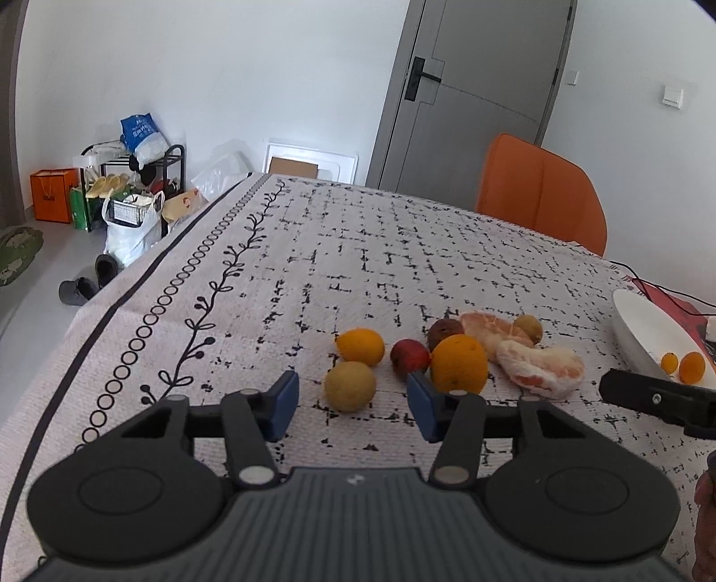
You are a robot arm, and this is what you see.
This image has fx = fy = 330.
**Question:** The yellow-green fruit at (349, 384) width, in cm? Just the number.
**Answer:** 2.6

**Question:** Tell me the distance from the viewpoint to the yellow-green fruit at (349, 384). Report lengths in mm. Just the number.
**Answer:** 159

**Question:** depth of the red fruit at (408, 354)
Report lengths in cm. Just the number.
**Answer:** 18.8

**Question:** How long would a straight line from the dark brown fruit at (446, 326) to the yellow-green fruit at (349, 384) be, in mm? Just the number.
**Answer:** 89

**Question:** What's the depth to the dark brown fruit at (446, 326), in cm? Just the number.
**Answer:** 21.6

